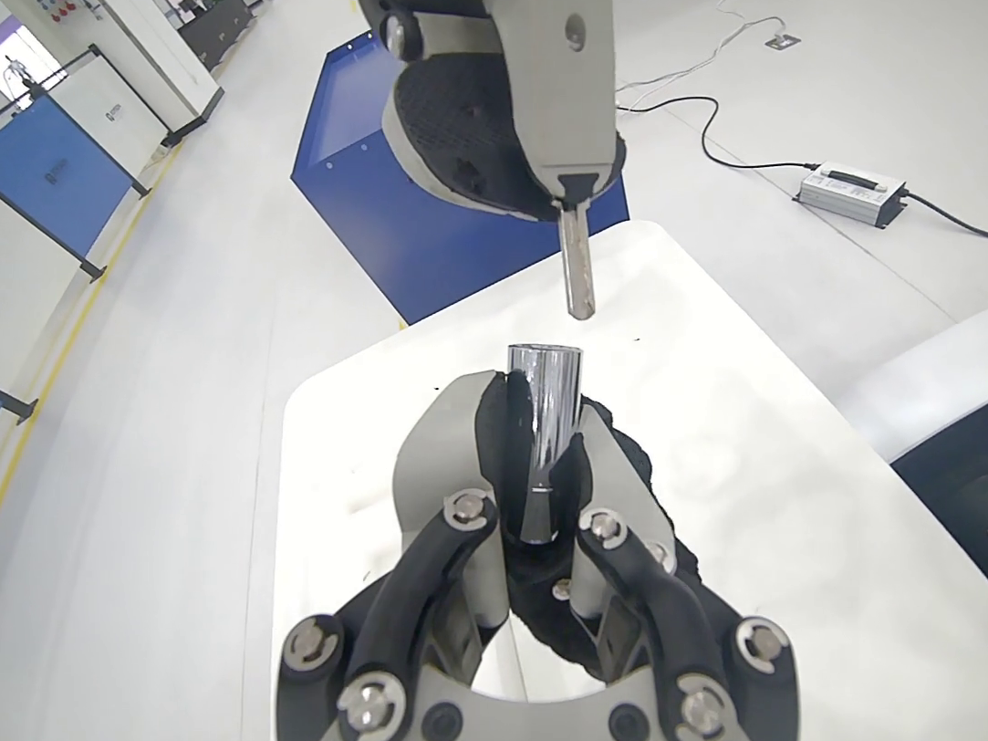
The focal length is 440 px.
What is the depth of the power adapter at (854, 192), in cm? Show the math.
Physical size: about 29.1 cm
Endpoints: (806, 177), (903, 207)
Size in the image = sqrt((903 - 806)^2 + (207 - 177)^2) = 102 px
Depth = focal length * physical size / size in the image = 440 * 29.1 / 102 = 125.5 cm
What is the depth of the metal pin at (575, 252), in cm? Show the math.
Physical size: about 2.7 cm
Endpoints: (571, 208), (582, 320)
Size in the image = sqrt((582 - 571)^2 + (320 - 208)^2) = 113 px
Depth = focal length * physical size / size in the image = 440 * 2.7 / 113 = 10.5 cm
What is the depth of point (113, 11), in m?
3.682
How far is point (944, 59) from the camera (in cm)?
154.1
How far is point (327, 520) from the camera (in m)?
0.467
